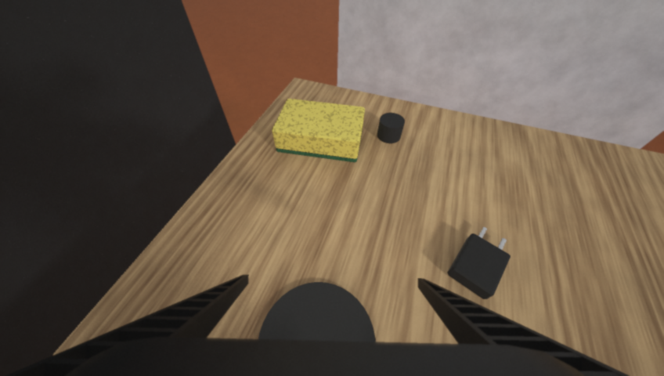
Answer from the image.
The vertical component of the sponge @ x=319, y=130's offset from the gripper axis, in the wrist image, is 12.7 centimetres up.
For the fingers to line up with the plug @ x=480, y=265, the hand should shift 13.0 centimetres right.
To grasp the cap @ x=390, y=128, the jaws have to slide right.
